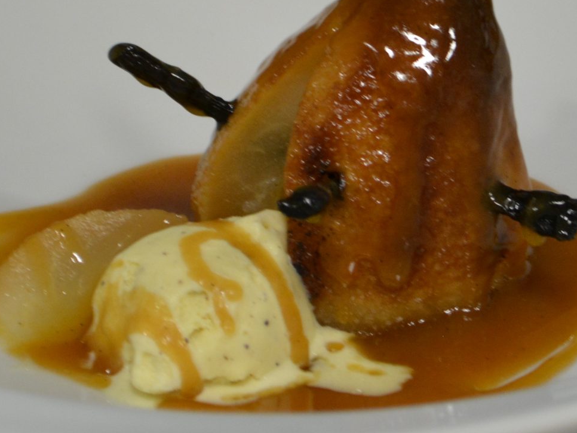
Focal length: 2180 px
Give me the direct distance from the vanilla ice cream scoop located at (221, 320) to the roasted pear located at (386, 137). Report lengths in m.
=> 0.043 m or so.
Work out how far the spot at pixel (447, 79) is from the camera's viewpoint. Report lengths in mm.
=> Its depth is about 384 mm.
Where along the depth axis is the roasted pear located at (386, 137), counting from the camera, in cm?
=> Looks like 38.4 cm.
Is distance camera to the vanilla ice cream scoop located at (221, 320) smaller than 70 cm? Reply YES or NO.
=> YES
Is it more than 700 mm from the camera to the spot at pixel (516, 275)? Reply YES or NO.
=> NO
